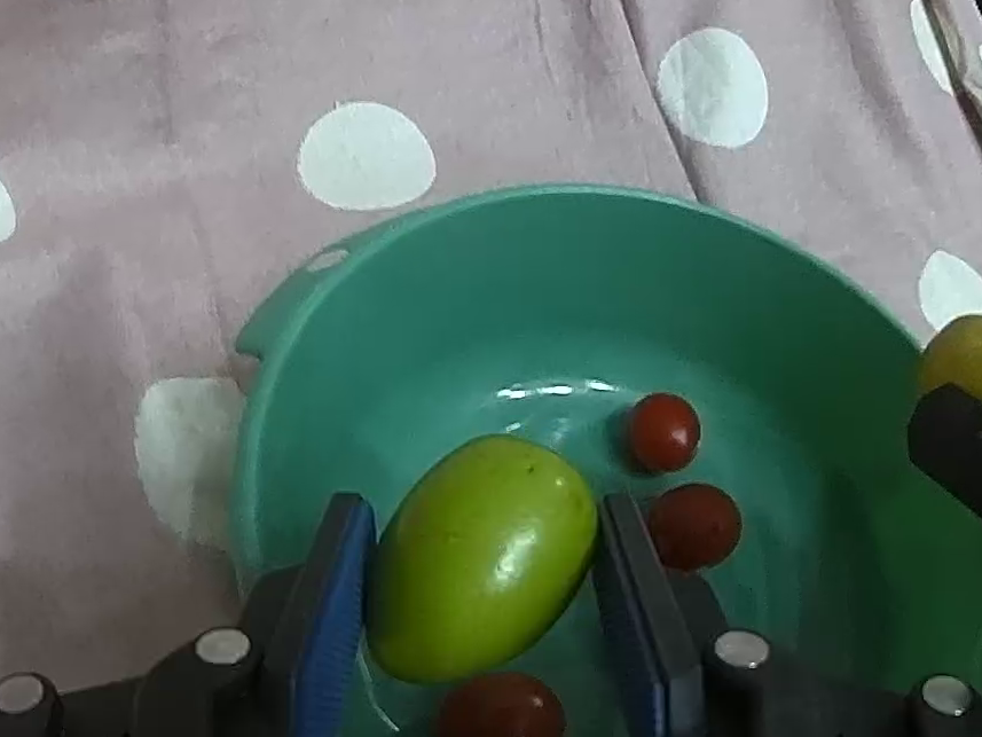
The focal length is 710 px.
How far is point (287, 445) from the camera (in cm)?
15.1
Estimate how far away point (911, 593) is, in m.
0.186
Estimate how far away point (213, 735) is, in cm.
6.4
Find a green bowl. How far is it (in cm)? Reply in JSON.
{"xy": [517, 311], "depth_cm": 22.9}
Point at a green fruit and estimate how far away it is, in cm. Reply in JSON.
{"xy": [485, 554], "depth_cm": 10.0}
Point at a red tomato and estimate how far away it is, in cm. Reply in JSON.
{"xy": [662, 424], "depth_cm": 23.0}
